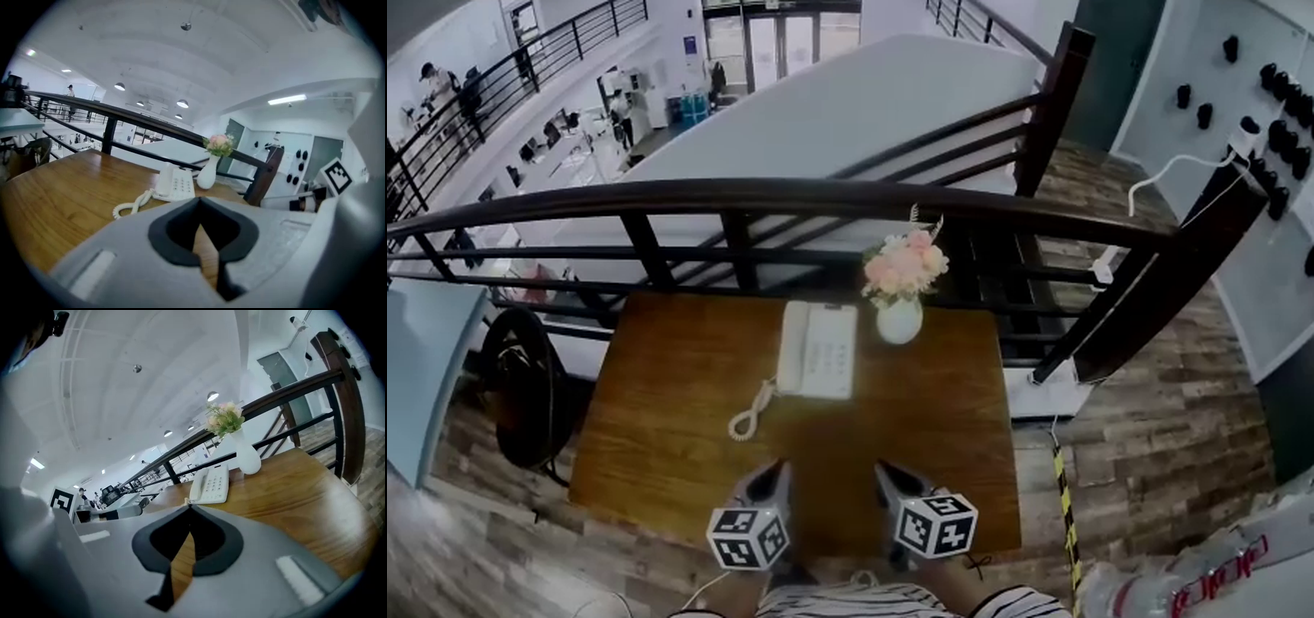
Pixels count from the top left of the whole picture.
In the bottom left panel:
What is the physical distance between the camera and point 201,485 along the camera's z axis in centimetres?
42.6

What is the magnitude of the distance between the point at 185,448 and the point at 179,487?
12.84 inches

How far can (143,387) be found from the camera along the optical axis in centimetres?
262.5

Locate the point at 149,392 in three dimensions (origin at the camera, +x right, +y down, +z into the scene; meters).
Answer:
(-1.717, -2.845, 2.993)

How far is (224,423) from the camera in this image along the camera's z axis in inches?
12.47

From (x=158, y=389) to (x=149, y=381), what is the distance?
506mm

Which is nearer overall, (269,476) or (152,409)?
(269,476)

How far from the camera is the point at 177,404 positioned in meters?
4.139

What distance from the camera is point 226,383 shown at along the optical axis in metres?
3.264

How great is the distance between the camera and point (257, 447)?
48.8 centimetres

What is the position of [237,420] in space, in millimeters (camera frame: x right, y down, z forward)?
(174, -158, 303)

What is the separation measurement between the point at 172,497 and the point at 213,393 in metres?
3.950

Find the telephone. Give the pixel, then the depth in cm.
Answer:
(210, 485), 39.6 cm

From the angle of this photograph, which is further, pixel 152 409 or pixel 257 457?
pixel 152 409

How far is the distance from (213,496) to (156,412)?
5.061m

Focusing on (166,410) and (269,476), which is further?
(166,410)

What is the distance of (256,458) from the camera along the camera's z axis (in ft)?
1.162

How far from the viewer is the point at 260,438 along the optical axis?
1.599 m
